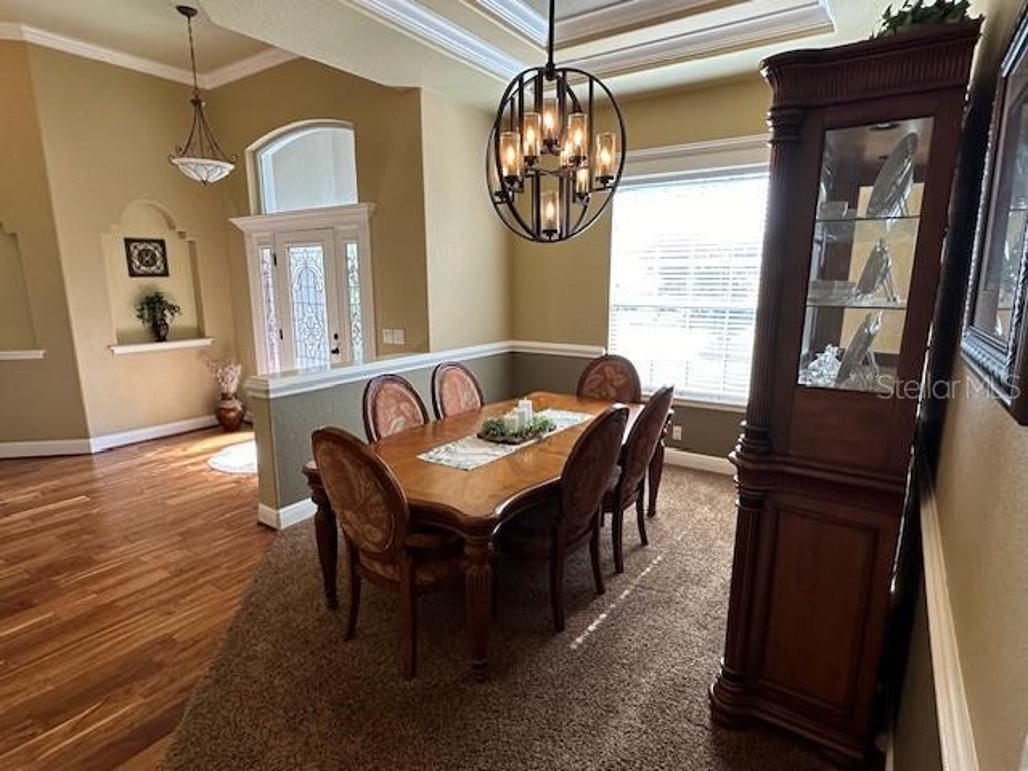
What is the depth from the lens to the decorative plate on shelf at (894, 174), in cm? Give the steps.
Edge pixels: (909, 132), (883, 217)
Actual size across the line of sight ≈ 25.7 cm
Size in pixels = √((909 − 883)² + (217 − 132)²) = 89 px
Focal length ≈ 550 px
Distance from the camera = focal length × actual size ÷ size in pixels = 550 × 25.7 ÷ 89 = 158.8 cm
